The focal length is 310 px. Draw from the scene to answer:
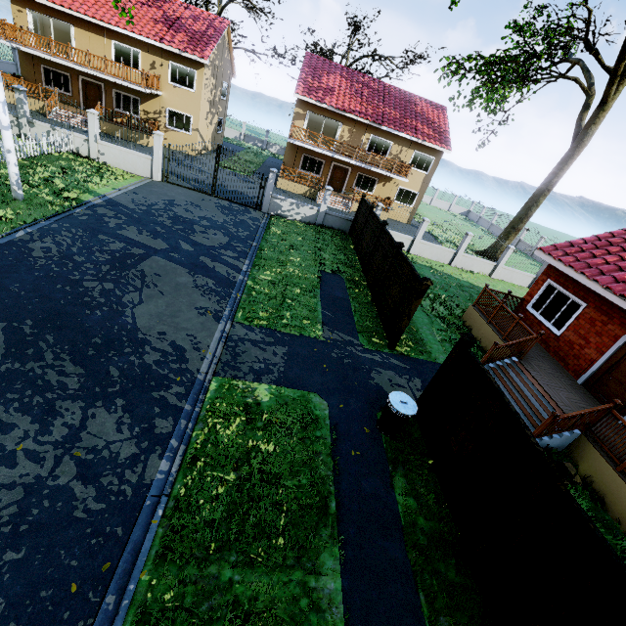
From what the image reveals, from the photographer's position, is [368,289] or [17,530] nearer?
[17,530]

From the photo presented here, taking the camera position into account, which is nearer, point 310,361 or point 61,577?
point 61,577

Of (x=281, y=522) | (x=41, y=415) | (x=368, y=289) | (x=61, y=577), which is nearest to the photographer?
(x=61, y=577)

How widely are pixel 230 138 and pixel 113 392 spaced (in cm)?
4390

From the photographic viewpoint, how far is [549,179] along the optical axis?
23.3 m

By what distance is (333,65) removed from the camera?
88.3 feet

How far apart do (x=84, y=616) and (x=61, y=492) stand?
65.0 inches

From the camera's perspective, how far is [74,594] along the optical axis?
382 cm

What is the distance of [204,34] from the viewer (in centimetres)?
2389

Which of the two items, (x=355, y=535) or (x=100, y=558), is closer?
(x=100, y=558)

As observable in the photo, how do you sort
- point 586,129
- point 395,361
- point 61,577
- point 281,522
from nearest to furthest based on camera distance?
point 61,577 → point 281,522 → point 395,361 → point 586,129

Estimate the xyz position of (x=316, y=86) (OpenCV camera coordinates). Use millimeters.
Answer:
(271, -17950, 24812)

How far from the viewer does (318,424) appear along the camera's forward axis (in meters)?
6.88

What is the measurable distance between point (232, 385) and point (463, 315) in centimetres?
1090

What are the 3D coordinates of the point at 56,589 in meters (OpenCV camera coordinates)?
(-3.12, 3.36, 3.80)

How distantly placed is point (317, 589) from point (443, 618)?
76.6 inches

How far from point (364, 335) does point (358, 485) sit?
525 cm

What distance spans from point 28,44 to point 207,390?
31915 mm

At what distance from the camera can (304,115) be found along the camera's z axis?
991 inches

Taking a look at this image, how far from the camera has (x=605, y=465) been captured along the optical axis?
7.39 metres

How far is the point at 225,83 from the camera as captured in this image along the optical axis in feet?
98.8

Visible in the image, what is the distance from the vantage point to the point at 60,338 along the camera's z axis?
684 cm

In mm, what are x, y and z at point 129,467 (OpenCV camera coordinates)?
(-3026, 2542, 5164)
